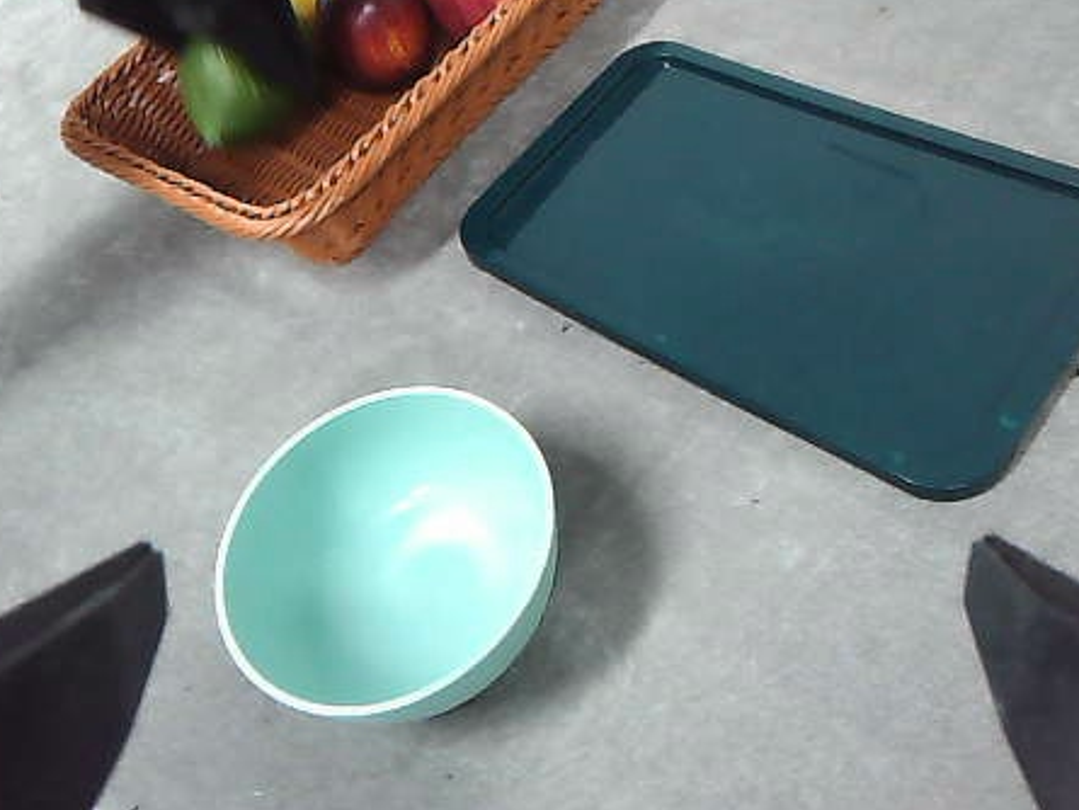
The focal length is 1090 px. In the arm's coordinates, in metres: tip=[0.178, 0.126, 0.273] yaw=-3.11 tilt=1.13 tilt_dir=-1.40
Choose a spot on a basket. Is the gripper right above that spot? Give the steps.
Basket: pixel (350, 195)
Spot straight below the gripper: below the picture
Gap right in the picture ≈ -0.149 m
Gap up in the picture ≈ 0.303 m
Picture right, in the arm's axes = (cos(yaw), sin(yaw)) = (cos(-3.11), sin(-3.11)) = (-1.000, -0.032)
Picture up, in the arm's axes = (-sin(yaw), cos(yaw)) = (0.032, -1.000)
Move = gap right * picture right + gap up * picture up = -0.149 * (-1.000, -0.032) + 0.303 * (0.032, -1.000) = (0.159, -0.298) m
Goal = tip + move = (0.178, 0.126) + (0.159, -0.298) = (0.337, -0.172) m
Length of the move = sqrt(0.159^2 + (-0.298)^2) = 0.338 m
Lined up (within 0.02 m)? 0.338 >= 0.02, so no
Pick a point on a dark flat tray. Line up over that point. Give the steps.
Dark flat tray: pixel (815, 255)
Spot straight below the gripper: below the picture
Gap right in the picture ≈ 0.045 m
Gap up in the picture ≈ 0.269 m
Picture right, in the arm's axes = (cos(yaw), sin(yaw)) = (cos(-3.11), sin(-3.11)) = (-1.000, -0.032)
Picture up, in the arm's axes = (-sin(yaw), cos(yaw)) = (0.032, -1.000)
Move = gap right * picture right + gap up * picture up = 0.045 * (-1.000, -0.032) + 0.269 * (0.032, -1.000) = (-0.036, -0.270) m
Goal = tip + move = (0.178, 0.126) + (-0.036, -0.270) = (0.142, -0.144) m
Length of the move = sqrt((-0.036)^2 + (-0.270)^2) = 0.272 m
Already lined up (within 0.02 m)? 0.272 >= 0.02, so no
